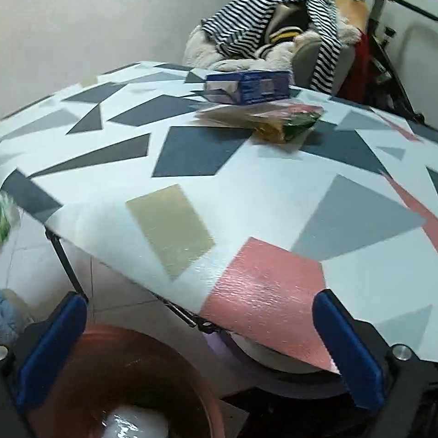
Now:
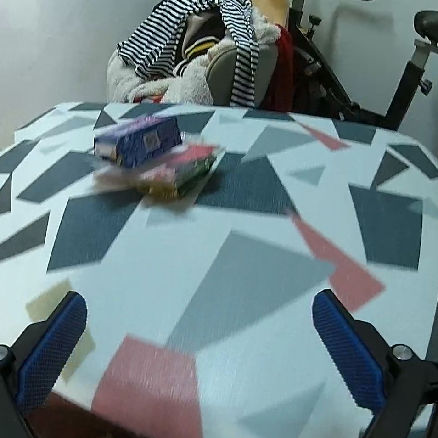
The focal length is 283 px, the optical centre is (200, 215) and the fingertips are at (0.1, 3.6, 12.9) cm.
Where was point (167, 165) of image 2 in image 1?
[277, 111]
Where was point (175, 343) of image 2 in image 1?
[299, 250]
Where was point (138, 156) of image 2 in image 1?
[254, 95]
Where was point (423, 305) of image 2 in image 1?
out of view
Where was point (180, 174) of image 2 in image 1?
[293, 118]
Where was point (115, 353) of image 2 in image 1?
[238, 252]
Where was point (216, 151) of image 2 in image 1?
[319, 111]
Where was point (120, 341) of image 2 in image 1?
[243, 242]
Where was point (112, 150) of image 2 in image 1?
[230, 85]
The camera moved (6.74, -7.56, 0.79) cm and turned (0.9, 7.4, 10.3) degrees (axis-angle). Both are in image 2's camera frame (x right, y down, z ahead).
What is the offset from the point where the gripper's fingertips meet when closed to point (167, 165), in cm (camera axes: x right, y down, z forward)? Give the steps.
Match in image 1: (277, 111)
Lens distortion: too large to triangulate
Depth ≈ 32.6 cm
Right of the camera ≈ -3.9 cm
Down from the camera ≈ -5.9 cm
Offset = (right, down, depth) - fingertips = (-3.9, -5.9, 32.6) - (0.1, 3.6, 12.9) = (-4.0, -9.5, 19.7) cm
Between the fingers? no
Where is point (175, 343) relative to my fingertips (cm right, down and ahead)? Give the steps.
Match in image 1: (299, 250)
Lens distortion: too large to triangulate
Depth ≈ 19.0 cm
Right of the camera ≈ -1.9 cm
Down from the camera ≈ 9.2 cm
Offset = (right, down, depth) - fingertips = (-1.9, 9.2, 19.0) - (0.1, 3.6, 12.9) = (-2.0, 5.6, 6.1) cm
Between the fingers? no
